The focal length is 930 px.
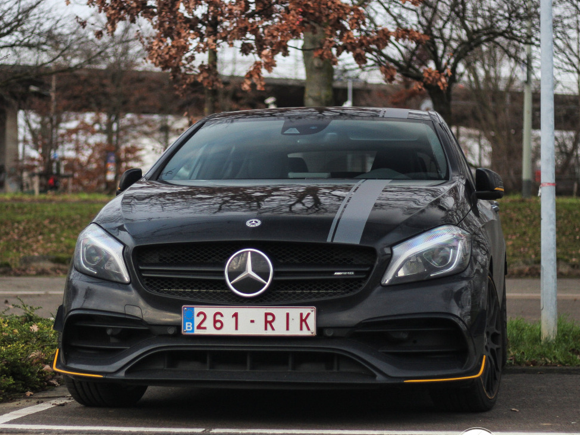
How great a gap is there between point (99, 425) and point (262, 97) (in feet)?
144

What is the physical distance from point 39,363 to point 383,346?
106 inches

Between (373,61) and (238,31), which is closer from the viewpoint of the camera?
(238,31)

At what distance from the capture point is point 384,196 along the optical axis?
176 inches

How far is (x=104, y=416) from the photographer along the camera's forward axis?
14.6 feet

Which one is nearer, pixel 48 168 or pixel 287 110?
pixel 287 110

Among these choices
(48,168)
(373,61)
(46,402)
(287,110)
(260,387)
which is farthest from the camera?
(48,168)

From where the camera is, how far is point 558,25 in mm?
22823

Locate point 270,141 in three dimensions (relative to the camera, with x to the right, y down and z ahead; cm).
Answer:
(-11, -45, 554)

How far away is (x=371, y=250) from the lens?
4.03m

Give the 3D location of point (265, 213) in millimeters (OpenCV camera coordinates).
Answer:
(-110, -16, 4194)

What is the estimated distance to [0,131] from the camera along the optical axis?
46848mm

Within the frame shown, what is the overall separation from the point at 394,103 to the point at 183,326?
31.7m

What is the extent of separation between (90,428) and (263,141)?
2.11 meters

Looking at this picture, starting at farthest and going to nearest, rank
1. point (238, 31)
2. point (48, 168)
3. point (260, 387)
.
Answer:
point (48, 168), point (238, 31), point (260, 387)

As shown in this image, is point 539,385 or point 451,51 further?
point 451,51

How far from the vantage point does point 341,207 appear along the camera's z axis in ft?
14.0

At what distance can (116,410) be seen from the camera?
4.65 metres

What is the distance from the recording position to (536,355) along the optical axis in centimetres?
634

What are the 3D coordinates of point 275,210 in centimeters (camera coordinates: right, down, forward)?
(-7, -3, 422)

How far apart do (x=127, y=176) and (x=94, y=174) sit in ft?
121

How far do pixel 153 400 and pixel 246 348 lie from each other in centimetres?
125

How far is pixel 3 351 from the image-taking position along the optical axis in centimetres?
546
